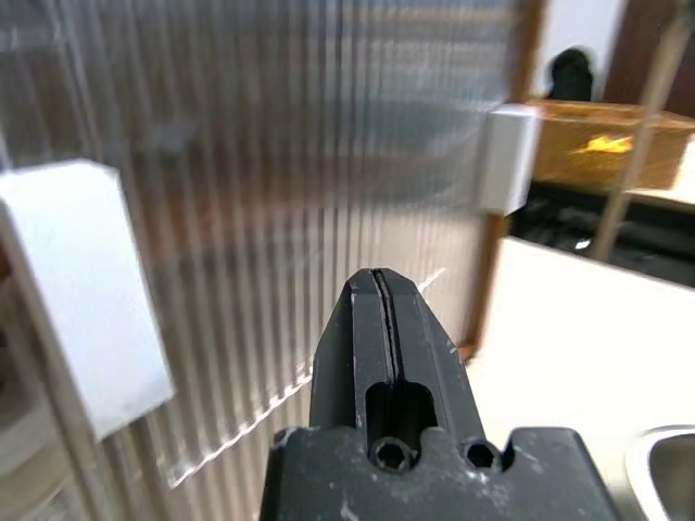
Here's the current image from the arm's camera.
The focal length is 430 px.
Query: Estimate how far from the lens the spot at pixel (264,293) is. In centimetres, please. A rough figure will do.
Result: Approx. 15 centimetres.
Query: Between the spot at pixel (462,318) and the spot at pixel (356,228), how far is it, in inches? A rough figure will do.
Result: Approx. 7 inches.
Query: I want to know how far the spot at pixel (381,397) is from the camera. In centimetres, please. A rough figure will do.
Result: Approx. 7 centimetres.
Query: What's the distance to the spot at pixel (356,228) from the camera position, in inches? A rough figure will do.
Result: Approx. 7 inches.
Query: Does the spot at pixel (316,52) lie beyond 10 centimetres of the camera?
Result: Yes.
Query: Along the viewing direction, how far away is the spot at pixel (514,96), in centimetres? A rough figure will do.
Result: Approx. 27 centimetres.
